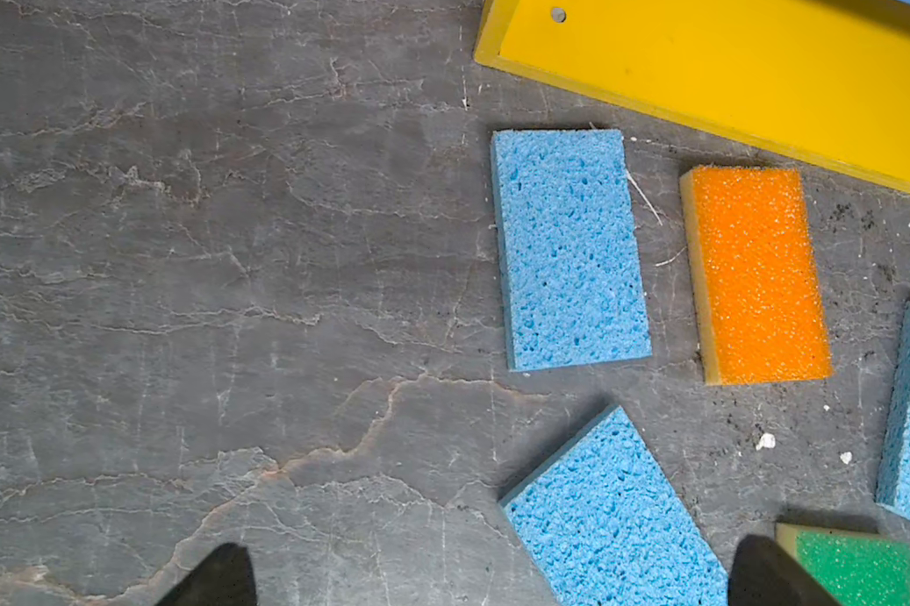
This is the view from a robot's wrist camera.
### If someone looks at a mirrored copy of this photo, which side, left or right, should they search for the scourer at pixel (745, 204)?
left

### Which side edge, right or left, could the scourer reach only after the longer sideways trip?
left

